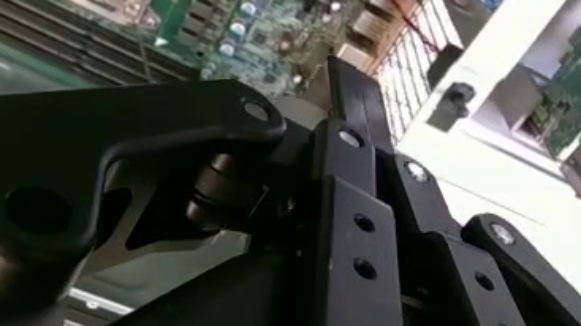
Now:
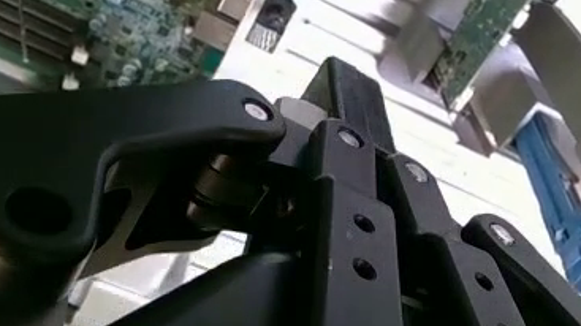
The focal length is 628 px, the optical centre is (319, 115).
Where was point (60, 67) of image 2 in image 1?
hidden
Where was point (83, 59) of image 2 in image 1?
hidden
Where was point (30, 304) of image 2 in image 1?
on the gripper
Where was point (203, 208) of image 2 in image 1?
on the gripper
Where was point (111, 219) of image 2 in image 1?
on the gripper
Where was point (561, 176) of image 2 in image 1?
out of view
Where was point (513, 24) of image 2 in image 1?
out of view
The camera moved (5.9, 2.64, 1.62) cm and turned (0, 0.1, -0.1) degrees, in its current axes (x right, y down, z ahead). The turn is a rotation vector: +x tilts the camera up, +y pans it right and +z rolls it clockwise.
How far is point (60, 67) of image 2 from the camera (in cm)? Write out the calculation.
Match in image 1: hidden, so can't triangulate
Estimated depth ≈ 36.8 cm
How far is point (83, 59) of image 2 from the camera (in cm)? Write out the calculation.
Match in image 1: hidden, so can't triangulate
Estimated depth ≈ 34.8 cm
